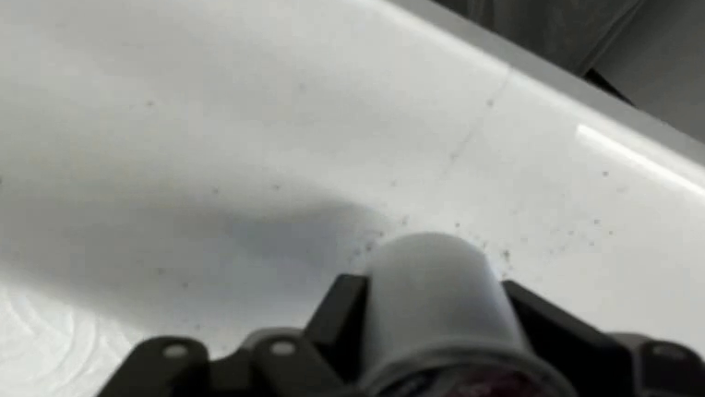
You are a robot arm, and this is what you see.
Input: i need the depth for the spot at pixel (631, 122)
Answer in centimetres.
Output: roughly 18 cm
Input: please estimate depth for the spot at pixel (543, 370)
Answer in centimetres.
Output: roughly 12 cm
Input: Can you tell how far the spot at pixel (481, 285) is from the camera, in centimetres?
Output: roughly 15 cm
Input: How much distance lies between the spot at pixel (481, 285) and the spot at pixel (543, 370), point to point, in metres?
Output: roughly 0.03 m
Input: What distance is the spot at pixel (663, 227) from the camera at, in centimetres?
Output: roughly 19 cm
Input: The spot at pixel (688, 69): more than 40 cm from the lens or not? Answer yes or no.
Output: yes
